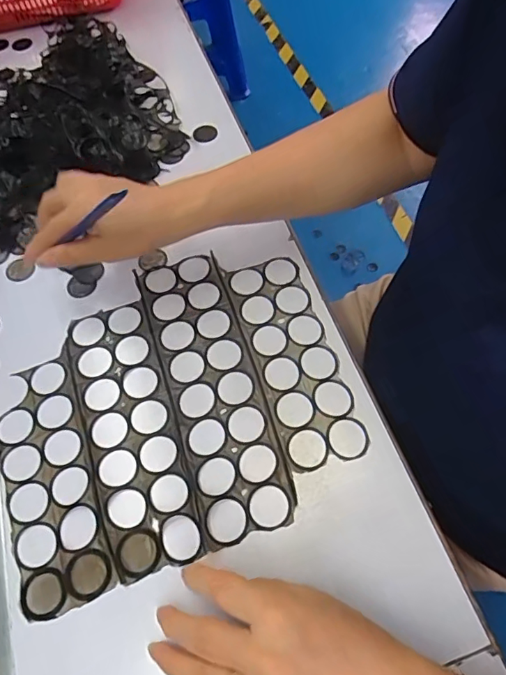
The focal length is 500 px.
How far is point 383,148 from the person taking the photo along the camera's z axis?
405 millimetres

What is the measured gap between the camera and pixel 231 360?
0.430m

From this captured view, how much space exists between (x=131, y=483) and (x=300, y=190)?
0.272 m

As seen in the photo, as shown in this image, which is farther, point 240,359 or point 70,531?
point 240,359

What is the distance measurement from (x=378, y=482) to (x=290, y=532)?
7.5cm

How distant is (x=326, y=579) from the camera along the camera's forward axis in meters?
0.344

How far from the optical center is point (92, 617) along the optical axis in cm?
34.1

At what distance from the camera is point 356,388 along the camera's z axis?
0.408 metres

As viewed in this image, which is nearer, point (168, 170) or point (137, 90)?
point (168, 170)

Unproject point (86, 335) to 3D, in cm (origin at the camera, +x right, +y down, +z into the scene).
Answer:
(-15.0, -0.2, 44.9)

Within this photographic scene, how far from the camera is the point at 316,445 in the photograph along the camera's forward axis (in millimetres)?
389

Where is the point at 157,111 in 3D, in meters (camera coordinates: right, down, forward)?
(-0.113, -0.267, 0.590)

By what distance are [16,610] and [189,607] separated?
0.395 ft

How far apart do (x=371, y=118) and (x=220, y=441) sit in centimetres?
28.4

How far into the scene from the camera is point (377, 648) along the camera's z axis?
282 millimetres

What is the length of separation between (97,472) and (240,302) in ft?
0.615

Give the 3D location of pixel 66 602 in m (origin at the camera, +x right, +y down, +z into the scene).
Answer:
(-0.129, 0.184, 0.346)

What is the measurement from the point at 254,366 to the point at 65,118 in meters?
0.333

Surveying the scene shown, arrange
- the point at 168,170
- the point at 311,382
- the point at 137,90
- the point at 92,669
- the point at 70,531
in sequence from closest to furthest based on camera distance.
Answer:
1. the point at 92,669
2. the point at 70,531
3. the point at 311,382
4. the point at 168,170
5. the point at 137,90

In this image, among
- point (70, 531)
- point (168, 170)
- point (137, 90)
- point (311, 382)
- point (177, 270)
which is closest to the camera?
point (70, 531)

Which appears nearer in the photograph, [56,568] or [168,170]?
[56,568]

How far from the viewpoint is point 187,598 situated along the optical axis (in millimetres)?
341

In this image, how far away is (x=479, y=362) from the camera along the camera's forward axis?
0.271m
